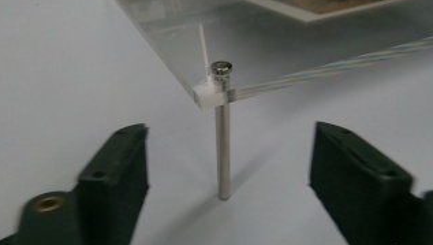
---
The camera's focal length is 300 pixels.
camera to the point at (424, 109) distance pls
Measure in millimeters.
Roughly 201 mm.
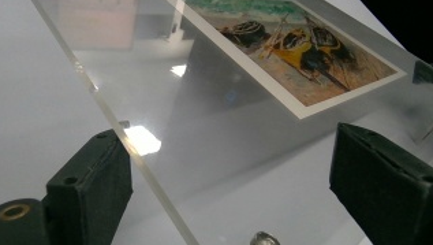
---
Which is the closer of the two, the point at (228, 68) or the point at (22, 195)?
The point at (22, 195) is nearer.
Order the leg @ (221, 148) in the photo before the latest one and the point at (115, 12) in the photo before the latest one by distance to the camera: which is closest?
It's the leg @ (221, 148) in the photo before the latest one.
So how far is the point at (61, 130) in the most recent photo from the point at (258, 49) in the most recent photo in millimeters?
Just about 122 mm.
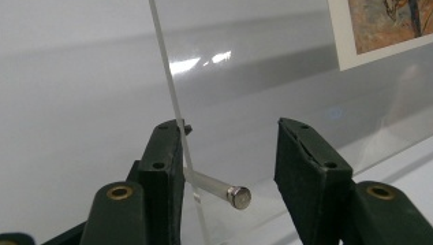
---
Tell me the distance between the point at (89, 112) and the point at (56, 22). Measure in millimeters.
That's roughly 87 mm.
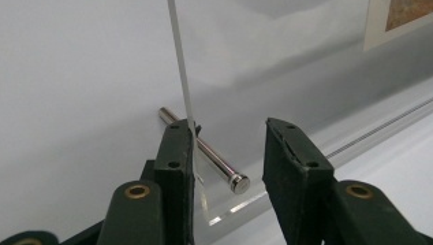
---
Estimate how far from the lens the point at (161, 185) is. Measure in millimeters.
74 mm, roughly.
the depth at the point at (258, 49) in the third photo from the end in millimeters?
187 mm or so.
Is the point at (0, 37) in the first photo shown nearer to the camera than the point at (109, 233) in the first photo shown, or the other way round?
The point at (109, 233) in the first photo shown sits closer.
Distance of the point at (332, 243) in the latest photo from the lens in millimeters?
I'd say 71 mm.
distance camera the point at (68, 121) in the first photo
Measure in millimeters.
Roughly 177 mm.
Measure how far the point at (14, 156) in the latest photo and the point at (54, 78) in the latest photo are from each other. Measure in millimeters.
Just about 50 mm.
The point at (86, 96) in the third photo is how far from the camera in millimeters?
Its depth is about 174 mm.
